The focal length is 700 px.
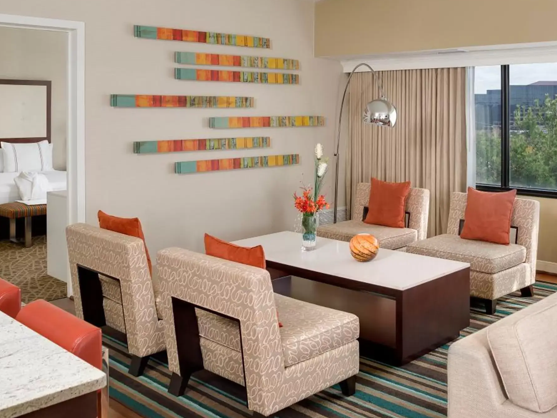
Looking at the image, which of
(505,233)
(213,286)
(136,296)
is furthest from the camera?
(505,233)

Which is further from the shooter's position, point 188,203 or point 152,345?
point 188,203

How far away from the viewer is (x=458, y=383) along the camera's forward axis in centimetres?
207

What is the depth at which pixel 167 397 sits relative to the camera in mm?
3538

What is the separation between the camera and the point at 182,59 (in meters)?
5.61

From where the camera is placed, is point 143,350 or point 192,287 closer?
point 192,287

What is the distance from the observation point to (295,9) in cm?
642

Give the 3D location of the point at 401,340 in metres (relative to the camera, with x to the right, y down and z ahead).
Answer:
(0.67, 0.72, 3.76)

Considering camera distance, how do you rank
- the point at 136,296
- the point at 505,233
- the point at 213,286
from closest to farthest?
1. the point at 213,286
2. the point at 136,296
3. the point at 505,233

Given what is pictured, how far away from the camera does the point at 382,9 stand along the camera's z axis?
599 cm

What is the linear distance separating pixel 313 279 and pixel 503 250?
1.58 meters

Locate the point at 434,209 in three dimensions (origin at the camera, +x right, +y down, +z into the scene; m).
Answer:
(1.45, 0.01, 6.40)

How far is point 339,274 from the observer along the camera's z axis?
13.2 feet

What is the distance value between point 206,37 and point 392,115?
5.48 ft

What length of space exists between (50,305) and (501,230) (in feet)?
12.1

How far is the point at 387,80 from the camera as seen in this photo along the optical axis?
6645mm

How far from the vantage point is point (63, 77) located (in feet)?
28.4

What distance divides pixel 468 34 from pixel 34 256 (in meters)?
4.64

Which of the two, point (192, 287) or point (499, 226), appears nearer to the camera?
point (192, 287)

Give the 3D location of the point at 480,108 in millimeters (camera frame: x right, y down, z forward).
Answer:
(1835, -913, 6210)

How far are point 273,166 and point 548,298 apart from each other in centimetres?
428

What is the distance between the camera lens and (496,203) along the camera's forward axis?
5.11m

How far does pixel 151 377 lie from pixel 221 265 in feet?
3.64
